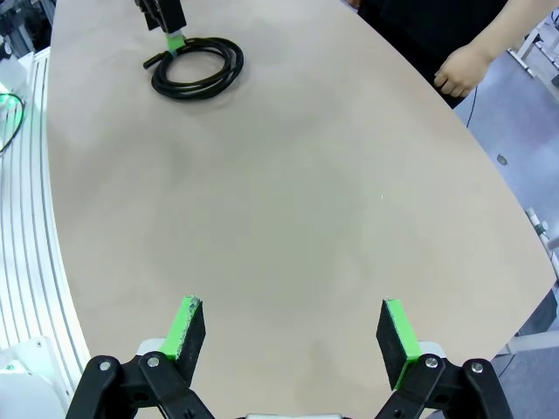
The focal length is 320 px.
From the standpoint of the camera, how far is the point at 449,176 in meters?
0.39

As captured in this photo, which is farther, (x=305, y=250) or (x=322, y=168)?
(x=322, y=168)

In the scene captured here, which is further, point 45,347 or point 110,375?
point 45,347

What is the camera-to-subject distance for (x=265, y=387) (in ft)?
0.91

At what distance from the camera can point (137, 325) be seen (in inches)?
11.42

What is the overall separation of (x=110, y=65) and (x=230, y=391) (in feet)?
1.68

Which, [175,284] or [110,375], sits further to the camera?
[175,284]

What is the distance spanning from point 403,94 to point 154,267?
430mm

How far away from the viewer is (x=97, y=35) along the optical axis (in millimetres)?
464

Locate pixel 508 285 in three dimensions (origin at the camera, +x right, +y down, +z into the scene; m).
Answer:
(0.308, 0.092, 0.336)

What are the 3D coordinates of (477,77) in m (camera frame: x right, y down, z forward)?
(0.412, -0.291, 0.518)

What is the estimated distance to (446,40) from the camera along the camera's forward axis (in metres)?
0.54

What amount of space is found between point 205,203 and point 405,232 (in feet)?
0.77

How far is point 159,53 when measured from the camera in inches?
16.46

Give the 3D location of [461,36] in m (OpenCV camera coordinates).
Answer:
(0.392, -0.390, 0.515)

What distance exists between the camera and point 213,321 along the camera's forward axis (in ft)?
0.98

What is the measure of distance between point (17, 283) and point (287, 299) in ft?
1.64

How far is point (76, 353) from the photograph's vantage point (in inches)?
15.30

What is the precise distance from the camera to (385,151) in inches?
15.55

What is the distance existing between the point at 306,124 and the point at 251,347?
28.1cm

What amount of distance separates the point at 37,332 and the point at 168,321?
32.2cm

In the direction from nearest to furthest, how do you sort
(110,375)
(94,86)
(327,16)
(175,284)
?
(110,375), (175,284), (94,86), (327,16)

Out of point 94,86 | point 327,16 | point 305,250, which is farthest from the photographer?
point 327,16
